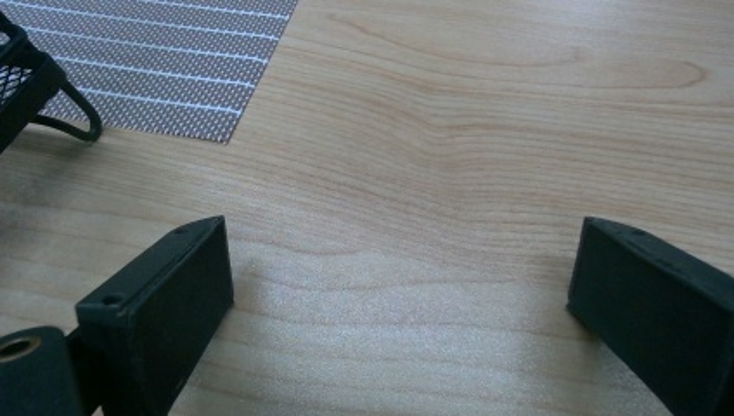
the surface at [276, 156] camera depth	12cm
the surface at [113, 255] distance from lens	10cm
viewer distance to the surface at [475, 338]	9cm
the surface at [225, 106] observed depth	13cm
the surface at [560, 108] z-depth	13cm
